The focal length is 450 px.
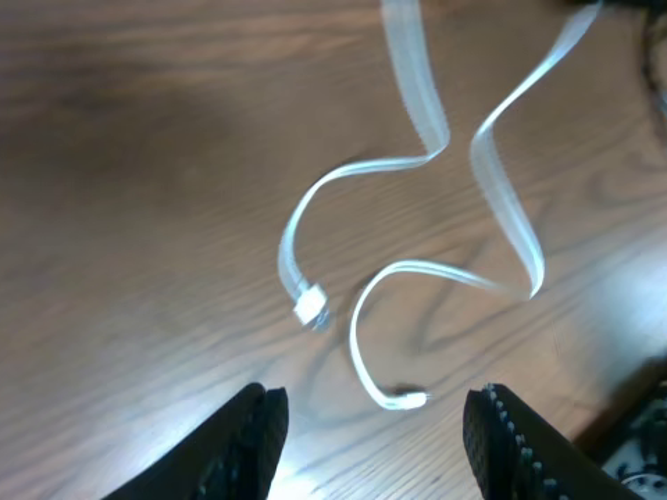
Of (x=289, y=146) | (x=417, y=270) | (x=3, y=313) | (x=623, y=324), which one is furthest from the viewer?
(x=623, y=324)

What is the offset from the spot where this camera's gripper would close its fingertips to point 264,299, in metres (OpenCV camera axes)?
(-0.052, -0.002, 0.201)

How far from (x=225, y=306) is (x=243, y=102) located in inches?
5.30

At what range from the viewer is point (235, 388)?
11.18 inches

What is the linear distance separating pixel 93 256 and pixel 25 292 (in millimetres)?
37

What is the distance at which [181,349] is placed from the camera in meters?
0.28

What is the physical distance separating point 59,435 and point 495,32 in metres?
0.43

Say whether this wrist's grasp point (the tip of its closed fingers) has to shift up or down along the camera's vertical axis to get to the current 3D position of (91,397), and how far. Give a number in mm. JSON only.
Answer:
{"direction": "down", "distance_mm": 47}

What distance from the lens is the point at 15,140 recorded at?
262 mm

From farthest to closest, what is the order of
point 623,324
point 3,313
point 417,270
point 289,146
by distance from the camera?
point 623,324
point 417,270
point 289,146
point 3,313

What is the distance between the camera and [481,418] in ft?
0.30

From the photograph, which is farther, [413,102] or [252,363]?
[413,102]

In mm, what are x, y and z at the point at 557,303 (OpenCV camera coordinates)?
(197, 47, 377)

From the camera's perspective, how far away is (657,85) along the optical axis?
0.46 m

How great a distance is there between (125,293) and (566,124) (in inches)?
15.40

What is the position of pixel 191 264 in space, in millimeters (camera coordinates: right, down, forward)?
(-86, 9, 284)

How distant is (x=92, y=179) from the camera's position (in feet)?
0.89

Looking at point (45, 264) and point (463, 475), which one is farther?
point (463, 475)

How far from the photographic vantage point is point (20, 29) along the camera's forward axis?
269 mm

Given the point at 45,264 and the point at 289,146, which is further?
the point at 289,146

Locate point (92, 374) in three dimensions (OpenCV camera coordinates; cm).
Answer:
(-13.2, 6.9, 26.1)

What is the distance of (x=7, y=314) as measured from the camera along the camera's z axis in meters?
0.25

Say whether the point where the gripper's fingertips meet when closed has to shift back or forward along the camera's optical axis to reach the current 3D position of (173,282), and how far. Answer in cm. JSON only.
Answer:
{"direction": "forward", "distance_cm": 18.5}

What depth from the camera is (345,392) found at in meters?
0.31

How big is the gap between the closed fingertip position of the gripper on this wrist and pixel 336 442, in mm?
226

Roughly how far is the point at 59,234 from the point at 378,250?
0.20m
